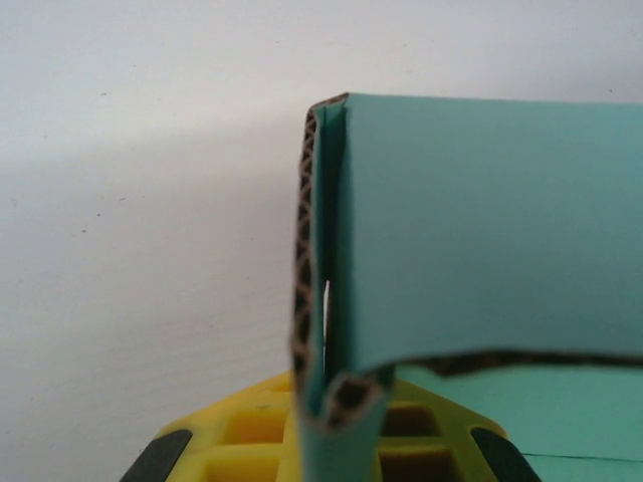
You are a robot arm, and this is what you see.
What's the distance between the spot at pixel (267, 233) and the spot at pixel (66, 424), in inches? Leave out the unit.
3.6
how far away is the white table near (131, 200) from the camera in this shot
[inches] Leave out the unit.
6.4
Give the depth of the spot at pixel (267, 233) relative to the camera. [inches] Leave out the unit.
6.3
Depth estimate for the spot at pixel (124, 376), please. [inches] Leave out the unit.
5.1
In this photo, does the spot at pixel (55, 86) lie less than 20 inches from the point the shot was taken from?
Yes.
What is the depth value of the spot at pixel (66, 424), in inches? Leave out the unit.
4.7
